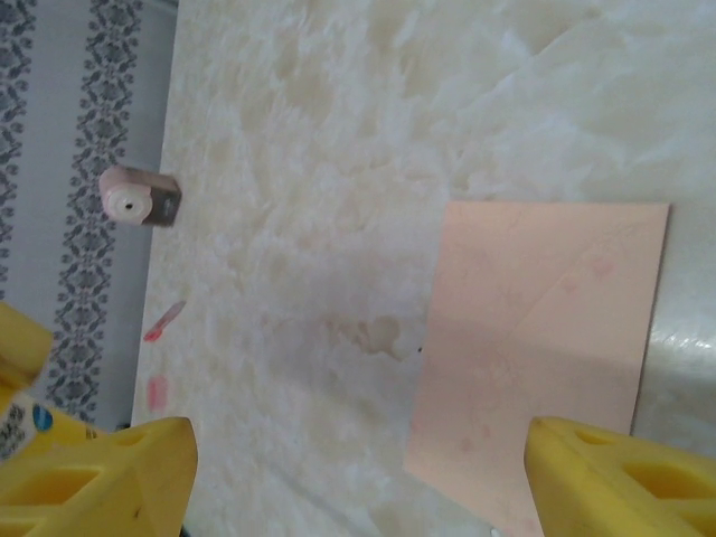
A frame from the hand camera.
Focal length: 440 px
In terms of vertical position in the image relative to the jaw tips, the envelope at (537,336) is further up.
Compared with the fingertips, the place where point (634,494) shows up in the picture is lower.
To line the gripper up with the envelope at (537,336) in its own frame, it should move 8.5 centimeters to the right and 4.5 centimeters down.
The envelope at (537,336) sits 14.2 centimeters from the gripper's fingertips.
